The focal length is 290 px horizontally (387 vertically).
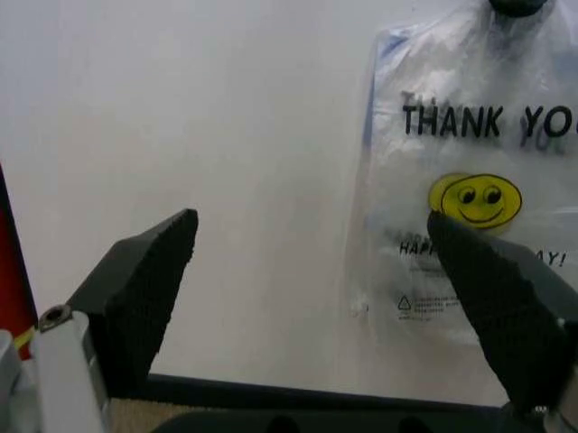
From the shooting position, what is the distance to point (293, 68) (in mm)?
429

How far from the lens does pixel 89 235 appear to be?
0.52m

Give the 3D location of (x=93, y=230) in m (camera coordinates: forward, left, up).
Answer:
(0.518, 0.342, -0.015)

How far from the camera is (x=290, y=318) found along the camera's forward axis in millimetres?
533

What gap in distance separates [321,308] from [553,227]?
1.169ft

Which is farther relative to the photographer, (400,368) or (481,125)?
(400,368)

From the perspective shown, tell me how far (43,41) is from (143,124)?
168mm

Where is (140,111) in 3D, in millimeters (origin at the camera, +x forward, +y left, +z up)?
(460, 230, 127)

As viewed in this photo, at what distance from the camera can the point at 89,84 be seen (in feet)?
1.49

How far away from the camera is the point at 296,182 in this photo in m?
0.47

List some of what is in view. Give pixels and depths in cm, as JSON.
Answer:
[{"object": "bag", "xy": [470, 189], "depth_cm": 42.0}]

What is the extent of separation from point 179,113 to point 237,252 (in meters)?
0.19

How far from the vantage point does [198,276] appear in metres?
0.53

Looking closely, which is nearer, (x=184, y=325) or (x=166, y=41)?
(x=166, y=41)

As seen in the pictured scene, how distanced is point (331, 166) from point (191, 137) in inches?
8.84

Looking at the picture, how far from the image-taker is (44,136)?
481 mm

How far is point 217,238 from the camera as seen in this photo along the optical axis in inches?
19.87
